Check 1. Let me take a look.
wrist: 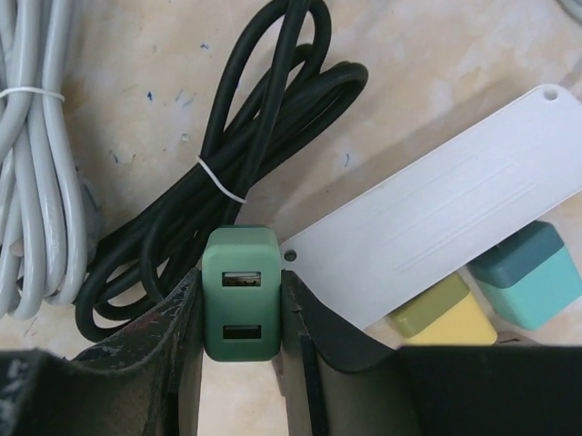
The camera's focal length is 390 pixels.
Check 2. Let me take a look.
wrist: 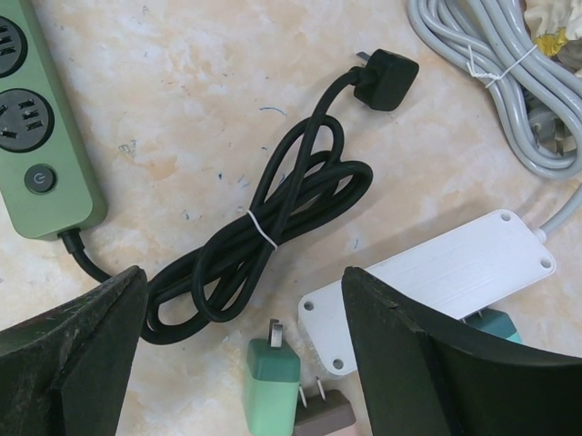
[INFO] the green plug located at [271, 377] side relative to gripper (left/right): right
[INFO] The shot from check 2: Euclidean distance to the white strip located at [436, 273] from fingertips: 144 millimetres
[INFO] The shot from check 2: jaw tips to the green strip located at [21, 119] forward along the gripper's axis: 103 millimetres
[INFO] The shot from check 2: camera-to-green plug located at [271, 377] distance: 217 millimetres
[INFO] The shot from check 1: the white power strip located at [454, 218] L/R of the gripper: right
